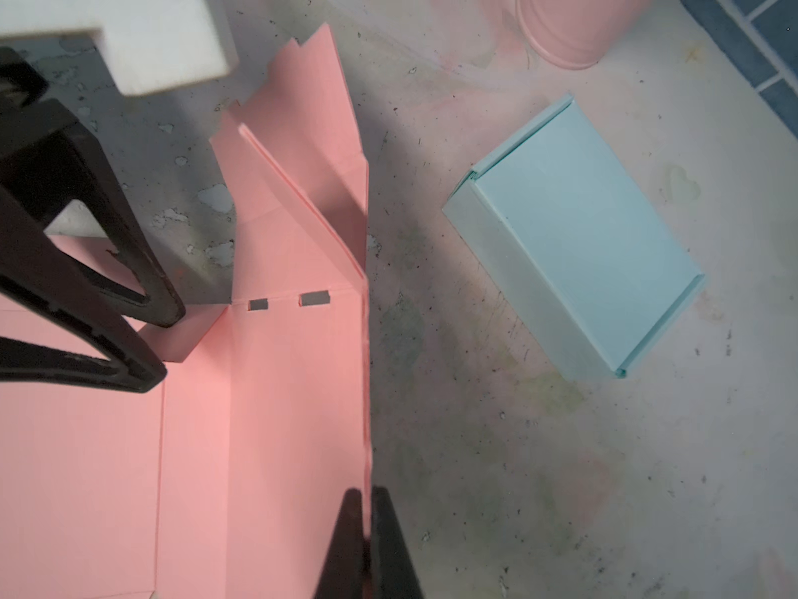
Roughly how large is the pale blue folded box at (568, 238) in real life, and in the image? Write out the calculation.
Actual span ≈ 15.2 cm
Edges: (499, 145), (650, 347)
Span in the image = √((650 - 499)² + (347 - 145)²) = 252 px
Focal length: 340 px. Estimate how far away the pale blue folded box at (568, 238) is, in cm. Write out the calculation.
Distance = focal length · actual span / span in the image = 340 · 15.2 / 252 = 20.5 cm
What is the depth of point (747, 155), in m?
0.322
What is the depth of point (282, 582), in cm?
13.3
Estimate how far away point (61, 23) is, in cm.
7.5
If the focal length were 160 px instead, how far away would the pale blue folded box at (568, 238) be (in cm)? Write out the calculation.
Distance = focal length · actual span / span in the image = 160 · 15.2 / 252 = 9.7 cm
